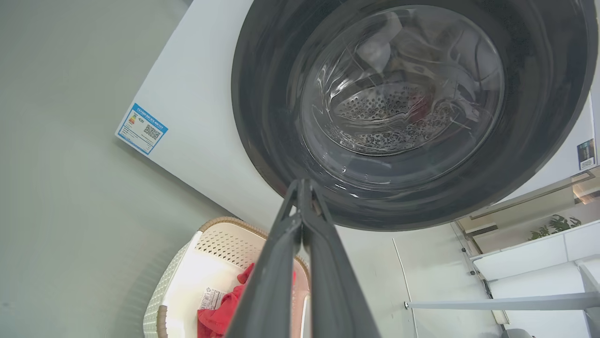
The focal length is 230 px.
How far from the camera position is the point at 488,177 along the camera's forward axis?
379 millimetres

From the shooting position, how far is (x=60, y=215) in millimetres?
368

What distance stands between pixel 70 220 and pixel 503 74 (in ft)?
2.302

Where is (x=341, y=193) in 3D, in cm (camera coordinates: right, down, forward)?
(8.0, 2.6, 46.3)

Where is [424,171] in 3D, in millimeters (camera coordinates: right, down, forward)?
(234, -17, 431)

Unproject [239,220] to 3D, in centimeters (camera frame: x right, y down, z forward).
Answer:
(-12.6, 8.3, 46.2)

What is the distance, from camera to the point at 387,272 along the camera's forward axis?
133.1cm

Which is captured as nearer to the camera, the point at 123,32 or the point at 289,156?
the point at 289,156

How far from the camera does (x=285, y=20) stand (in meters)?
0.271

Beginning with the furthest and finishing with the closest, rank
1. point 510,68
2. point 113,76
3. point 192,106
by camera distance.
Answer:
1. point 113,76
2. point 192,106
3. point 510,68

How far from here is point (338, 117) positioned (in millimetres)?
402

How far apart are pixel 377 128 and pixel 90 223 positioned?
0.550 metres

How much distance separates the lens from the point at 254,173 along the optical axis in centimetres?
47.2

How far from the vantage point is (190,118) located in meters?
0.410

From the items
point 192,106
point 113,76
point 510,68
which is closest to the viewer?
point 510,68

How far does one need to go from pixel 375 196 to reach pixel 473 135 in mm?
197

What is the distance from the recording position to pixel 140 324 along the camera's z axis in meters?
0.399

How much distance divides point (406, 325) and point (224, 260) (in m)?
1.205

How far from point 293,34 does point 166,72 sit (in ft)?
0.734

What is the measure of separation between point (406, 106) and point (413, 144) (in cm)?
7.8

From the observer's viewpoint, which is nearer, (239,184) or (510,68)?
(510,68)

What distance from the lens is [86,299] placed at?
1.134 ft

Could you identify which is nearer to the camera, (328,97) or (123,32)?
(328,97)
